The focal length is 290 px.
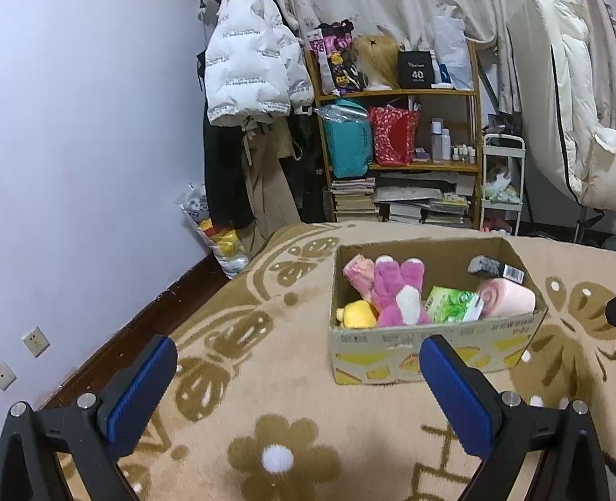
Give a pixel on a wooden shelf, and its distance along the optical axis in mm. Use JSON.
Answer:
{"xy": [427, 167], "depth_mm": 1119}

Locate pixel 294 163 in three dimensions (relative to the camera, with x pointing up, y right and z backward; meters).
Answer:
(0.409, -0.062, -1.322)

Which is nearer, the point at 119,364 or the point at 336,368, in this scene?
the point at 336,368

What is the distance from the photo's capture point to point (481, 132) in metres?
0.941

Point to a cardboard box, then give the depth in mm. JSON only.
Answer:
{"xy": [388, 356], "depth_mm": 280}

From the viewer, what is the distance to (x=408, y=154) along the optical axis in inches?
44.63

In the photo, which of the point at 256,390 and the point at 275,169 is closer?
the point at 256,390

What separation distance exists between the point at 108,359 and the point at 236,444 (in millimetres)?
1016

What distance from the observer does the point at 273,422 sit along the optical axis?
289 mm

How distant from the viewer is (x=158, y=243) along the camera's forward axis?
1166mm

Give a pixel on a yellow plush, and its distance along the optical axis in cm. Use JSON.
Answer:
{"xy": [357, 314], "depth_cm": 31.4}

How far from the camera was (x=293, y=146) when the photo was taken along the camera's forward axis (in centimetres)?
129.8

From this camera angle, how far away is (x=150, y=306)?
1.133 m

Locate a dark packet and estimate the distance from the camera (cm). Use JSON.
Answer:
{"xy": [495, 268], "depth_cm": 28.9}

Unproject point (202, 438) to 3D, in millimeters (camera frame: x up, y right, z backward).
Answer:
(-221, -122, -270)

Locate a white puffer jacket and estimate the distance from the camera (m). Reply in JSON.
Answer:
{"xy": [247, 66], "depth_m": 0.824}

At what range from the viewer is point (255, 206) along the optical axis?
1278 millimetres

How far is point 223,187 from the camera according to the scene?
3.761ft

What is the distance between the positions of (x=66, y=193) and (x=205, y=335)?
0.845m

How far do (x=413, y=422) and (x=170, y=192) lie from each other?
1.261m

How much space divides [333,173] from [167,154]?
2.505 feet

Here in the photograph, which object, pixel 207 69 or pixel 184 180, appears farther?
pixel 184 180

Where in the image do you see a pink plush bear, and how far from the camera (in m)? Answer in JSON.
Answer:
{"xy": [396, 293], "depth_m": 0.299}
